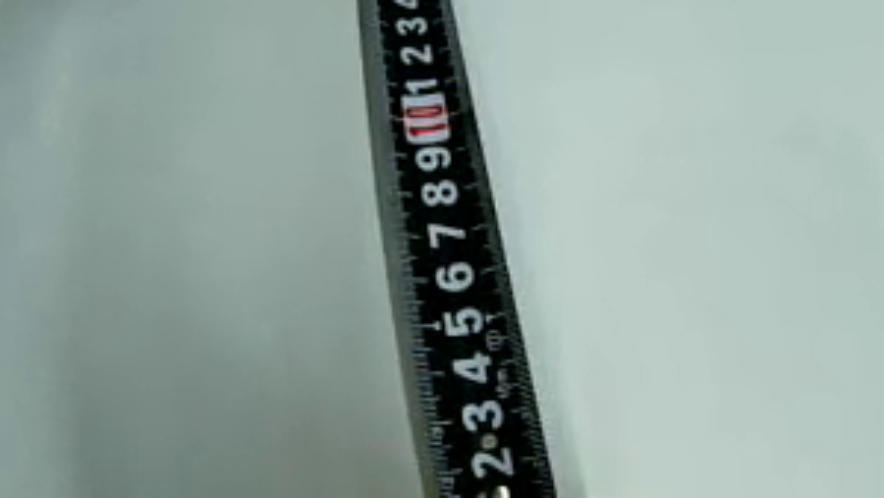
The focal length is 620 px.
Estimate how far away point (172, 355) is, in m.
0.134
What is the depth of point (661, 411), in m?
0.130
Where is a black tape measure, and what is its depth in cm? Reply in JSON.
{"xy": [478, 414], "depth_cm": 11.2}
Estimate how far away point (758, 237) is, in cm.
14.3
